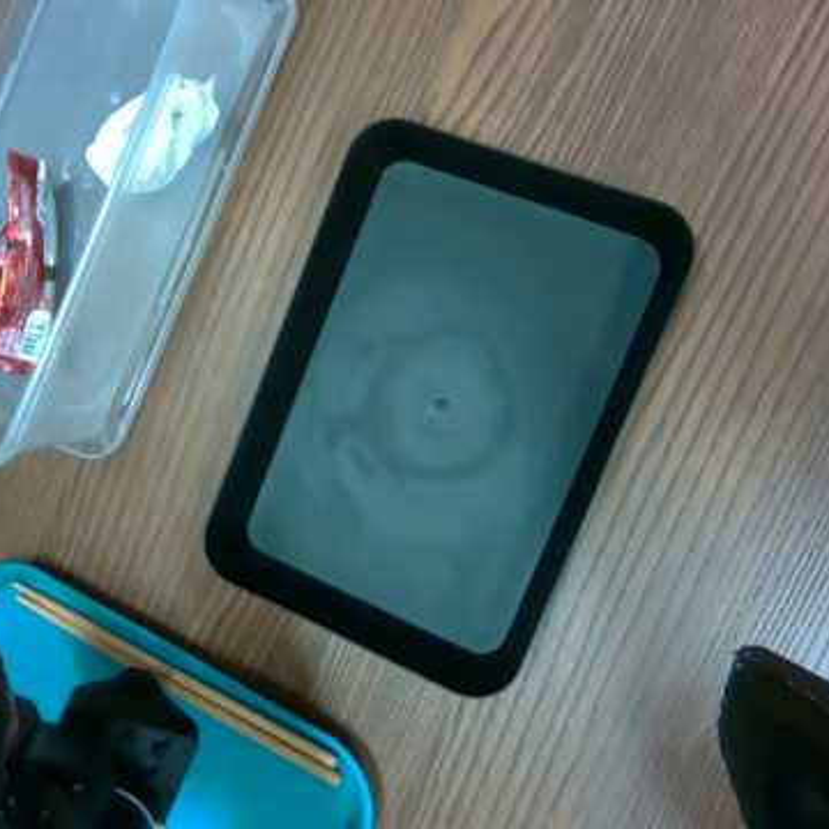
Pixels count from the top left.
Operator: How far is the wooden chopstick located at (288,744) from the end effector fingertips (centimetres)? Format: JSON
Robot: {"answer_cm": 39.3}
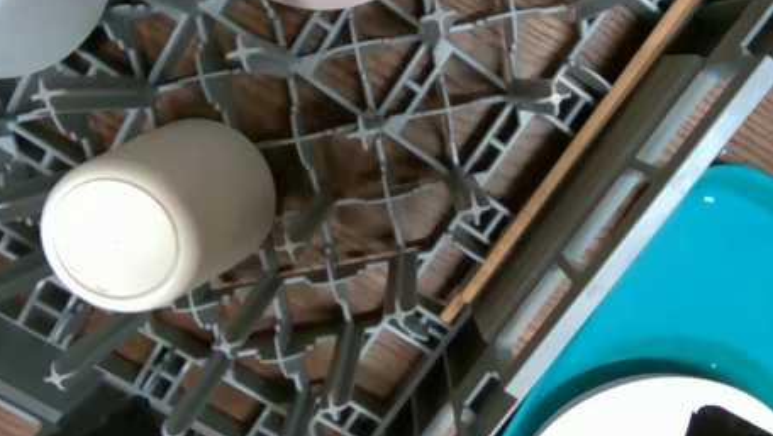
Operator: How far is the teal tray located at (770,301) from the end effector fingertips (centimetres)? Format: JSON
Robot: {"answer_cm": 31.1}
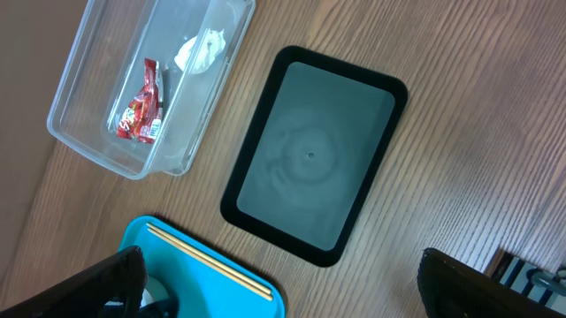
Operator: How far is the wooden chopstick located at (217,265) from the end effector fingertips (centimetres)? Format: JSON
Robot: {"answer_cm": 40.4}
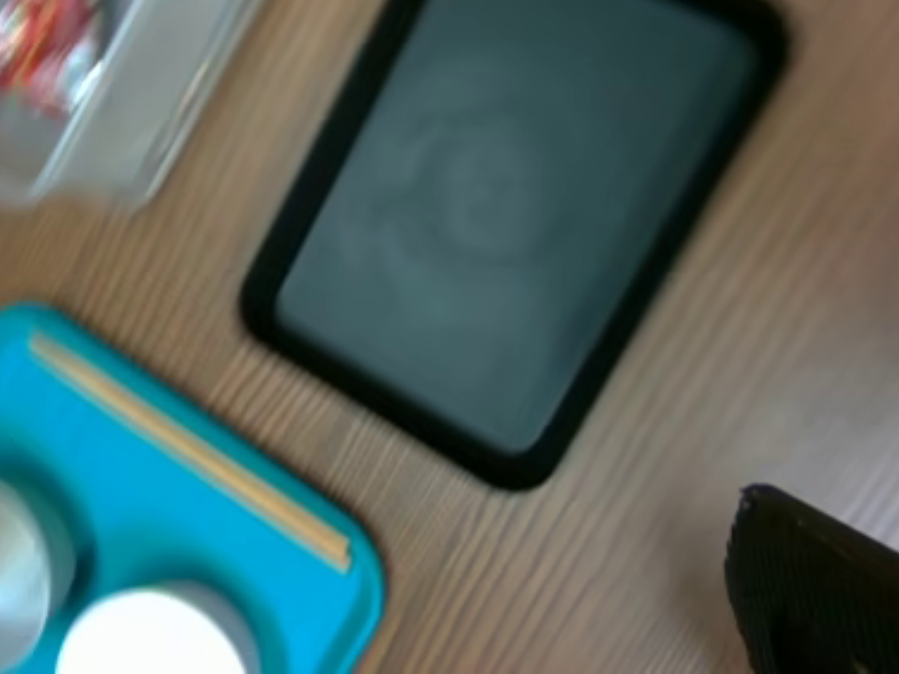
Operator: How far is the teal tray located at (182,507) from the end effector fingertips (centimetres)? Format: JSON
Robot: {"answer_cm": 41.0}
